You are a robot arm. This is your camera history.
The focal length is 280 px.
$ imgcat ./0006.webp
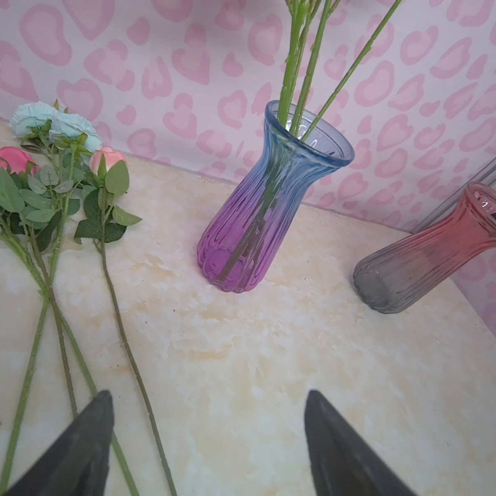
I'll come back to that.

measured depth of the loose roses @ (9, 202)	32.1cm.
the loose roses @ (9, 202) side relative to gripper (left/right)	Left.
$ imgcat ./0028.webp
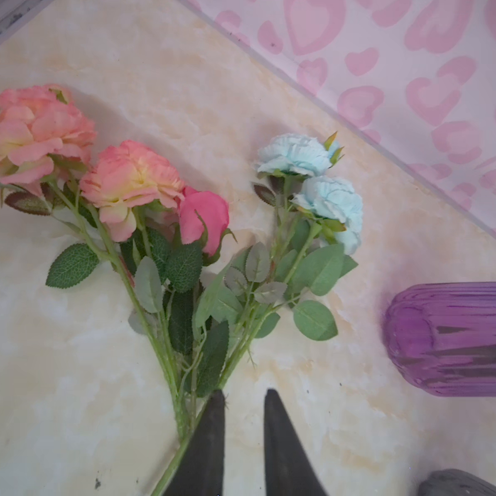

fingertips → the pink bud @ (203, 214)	15.2cm.
